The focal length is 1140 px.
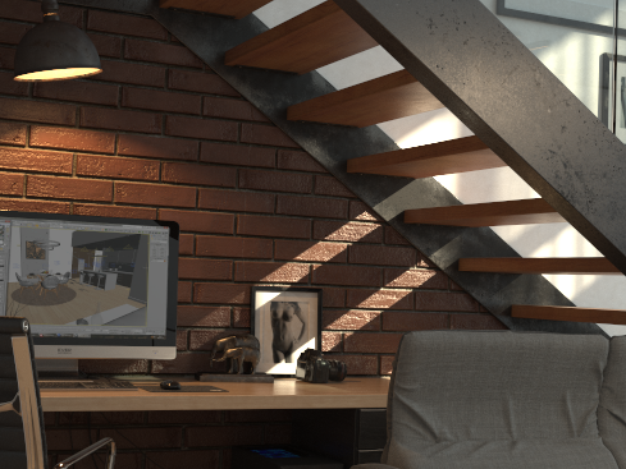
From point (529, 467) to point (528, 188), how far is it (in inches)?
74.3

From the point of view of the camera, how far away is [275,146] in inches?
165

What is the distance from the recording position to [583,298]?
470 cm

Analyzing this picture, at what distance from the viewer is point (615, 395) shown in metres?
3.14

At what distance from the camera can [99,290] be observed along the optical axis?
3738 millimetres

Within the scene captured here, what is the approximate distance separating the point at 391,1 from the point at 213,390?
4.39 feet

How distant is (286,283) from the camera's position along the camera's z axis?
4.19 metres

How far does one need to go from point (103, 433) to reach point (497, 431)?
4.94 ft

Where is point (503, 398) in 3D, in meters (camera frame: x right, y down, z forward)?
(0.51, 0.43, 3.01)

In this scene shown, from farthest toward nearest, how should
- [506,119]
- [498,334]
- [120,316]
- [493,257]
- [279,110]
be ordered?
[493,257] → [279,110] → [120,316] → [506,119] → [498,334]

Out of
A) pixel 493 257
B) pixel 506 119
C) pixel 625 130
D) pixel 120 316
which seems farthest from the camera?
pixel 493 257

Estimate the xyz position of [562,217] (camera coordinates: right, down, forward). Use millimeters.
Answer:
(819, -54, 3683)

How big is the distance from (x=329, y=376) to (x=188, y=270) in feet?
2.03

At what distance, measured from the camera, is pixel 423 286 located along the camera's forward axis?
4.40 m

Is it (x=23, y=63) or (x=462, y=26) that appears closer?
(x=462, y=26)

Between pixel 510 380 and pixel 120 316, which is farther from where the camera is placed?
pixel 120 316

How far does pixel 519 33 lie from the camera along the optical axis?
3.23 m

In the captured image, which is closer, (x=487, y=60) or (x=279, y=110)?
(x=487, y=60)

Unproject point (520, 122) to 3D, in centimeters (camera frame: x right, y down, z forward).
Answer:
(59, -32, 317)

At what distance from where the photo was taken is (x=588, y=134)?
10.7 ft

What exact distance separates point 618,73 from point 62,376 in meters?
2.03

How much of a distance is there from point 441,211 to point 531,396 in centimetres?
119

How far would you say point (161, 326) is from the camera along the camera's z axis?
3804mm
